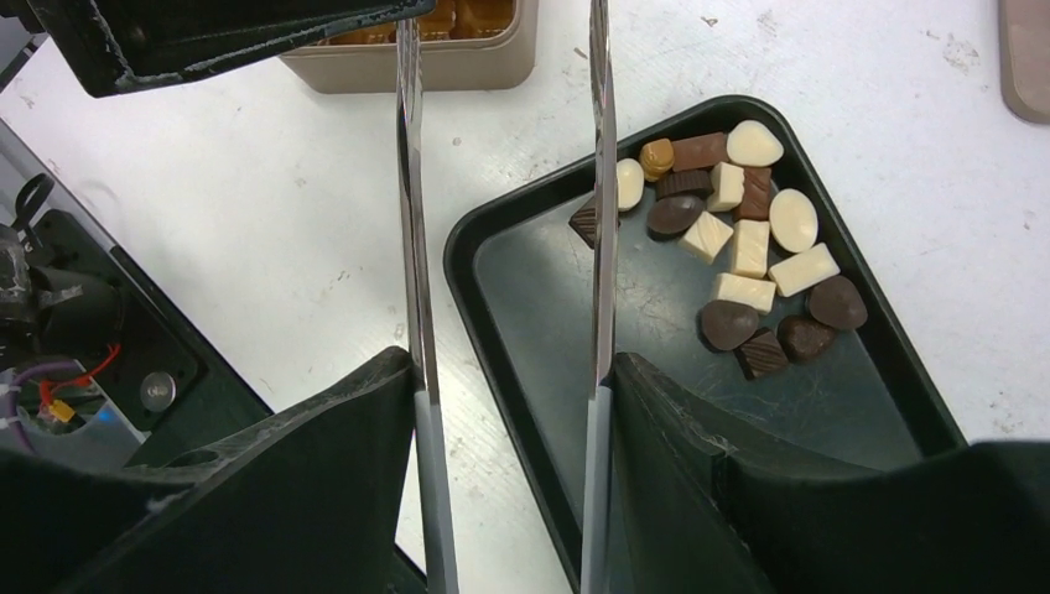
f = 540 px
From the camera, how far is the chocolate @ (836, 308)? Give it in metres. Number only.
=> 0.322
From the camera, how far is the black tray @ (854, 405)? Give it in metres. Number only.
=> 0.330
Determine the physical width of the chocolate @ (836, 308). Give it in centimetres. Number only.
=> 3.1
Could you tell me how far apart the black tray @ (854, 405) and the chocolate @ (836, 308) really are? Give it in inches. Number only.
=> 2.5
